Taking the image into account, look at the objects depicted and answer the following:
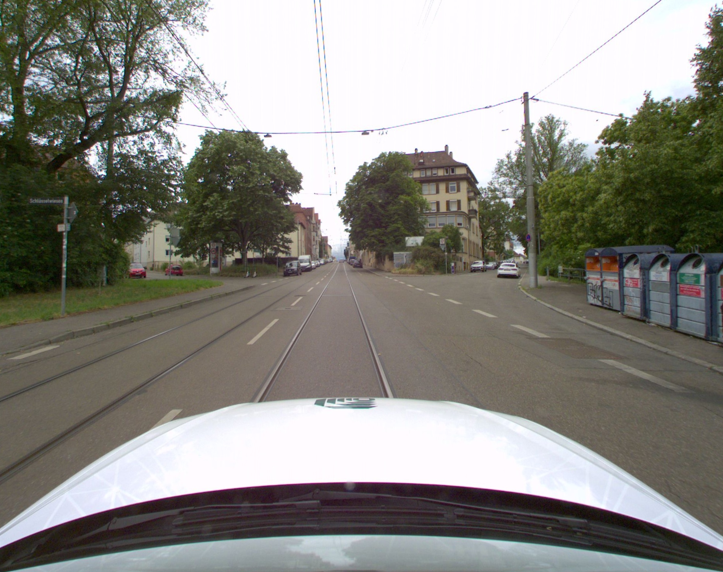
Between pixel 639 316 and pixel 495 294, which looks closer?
pixel 639 316

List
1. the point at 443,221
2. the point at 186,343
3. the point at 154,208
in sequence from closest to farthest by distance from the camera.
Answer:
the point at 186,343 < the point at 154,208 < the point at 443,221

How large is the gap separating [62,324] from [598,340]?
1186cm

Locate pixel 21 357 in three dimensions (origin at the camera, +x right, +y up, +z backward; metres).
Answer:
(-5.85, -1.21, -6.13)

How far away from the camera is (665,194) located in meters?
12.0

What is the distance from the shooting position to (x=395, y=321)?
9.43 metres

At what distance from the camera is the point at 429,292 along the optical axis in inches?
729

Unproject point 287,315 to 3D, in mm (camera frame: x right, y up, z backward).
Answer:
(-2165, -810, -10661)

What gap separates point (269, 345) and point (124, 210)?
14.1m

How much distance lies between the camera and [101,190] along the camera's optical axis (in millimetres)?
13740

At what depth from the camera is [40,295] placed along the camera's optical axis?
13.5m

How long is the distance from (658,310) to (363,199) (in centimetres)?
4497

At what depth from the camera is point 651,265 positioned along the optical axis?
938 centimetres

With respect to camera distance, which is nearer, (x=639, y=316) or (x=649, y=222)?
(x=639, y=316)

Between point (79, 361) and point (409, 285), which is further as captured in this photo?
point (409, 285)

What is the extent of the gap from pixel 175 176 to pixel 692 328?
1718 cm

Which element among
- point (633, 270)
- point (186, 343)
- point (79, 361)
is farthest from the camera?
point (633, 270)

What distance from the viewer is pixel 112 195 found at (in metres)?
16.0

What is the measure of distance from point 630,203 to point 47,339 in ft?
52.2

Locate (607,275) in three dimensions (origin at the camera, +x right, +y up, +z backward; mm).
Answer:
(7554, 347, -11923)

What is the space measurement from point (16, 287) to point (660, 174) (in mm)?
22782

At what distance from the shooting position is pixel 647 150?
11869mm

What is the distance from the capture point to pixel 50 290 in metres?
14.5
